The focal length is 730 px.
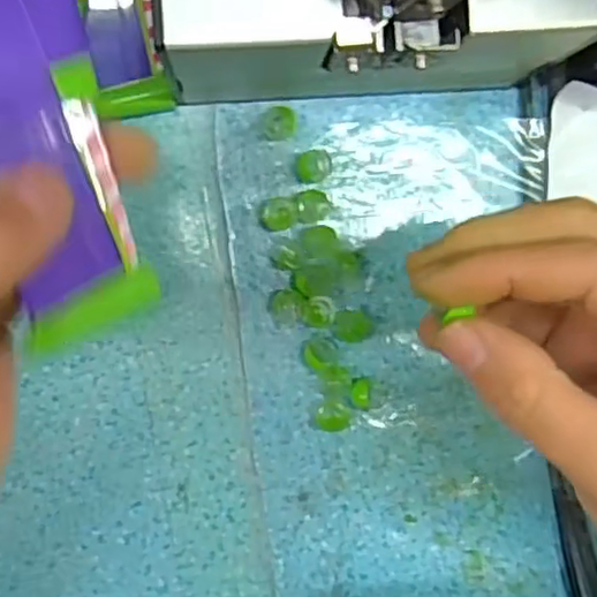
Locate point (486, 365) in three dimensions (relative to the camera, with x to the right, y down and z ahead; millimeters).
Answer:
(49, 18, 194)

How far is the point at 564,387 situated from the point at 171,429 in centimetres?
14.9

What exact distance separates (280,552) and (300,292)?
0.100 m

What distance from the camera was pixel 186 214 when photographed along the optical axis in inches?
10.69

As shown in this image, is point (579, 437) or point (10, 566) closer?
point (579, 437)

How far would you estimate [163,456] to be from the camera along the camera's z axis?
27.9 cm

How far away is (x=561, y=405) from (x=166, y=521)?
16.0cm

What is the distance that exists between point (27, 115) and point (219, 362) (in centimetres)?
13.1

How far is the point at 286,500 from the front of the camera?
28.2cm

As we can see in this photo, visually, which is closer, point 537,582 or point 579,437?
point 579,437

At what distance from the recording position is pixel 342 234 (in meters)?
0.272

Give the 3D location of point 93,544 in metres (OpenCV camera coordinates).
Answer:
(-0.077, 0.093, 0.279)

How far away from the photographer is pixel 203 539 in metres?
0.282

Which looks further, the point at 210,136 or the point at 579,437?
the point at 210,136

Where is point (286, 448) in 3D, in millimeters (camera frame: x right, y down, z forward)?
(-5, 57, 281)

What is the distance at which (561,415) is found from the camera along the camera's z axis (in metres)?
0.186

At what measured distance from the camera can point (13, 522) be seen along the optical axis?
0.276 meters

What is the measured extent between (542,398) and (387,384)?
10.0 centimetres

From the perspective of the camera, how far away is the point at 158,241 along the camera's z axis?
0.272m

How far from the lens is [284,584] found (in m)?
0.284

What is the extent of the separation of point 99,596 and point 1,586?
3.7cm
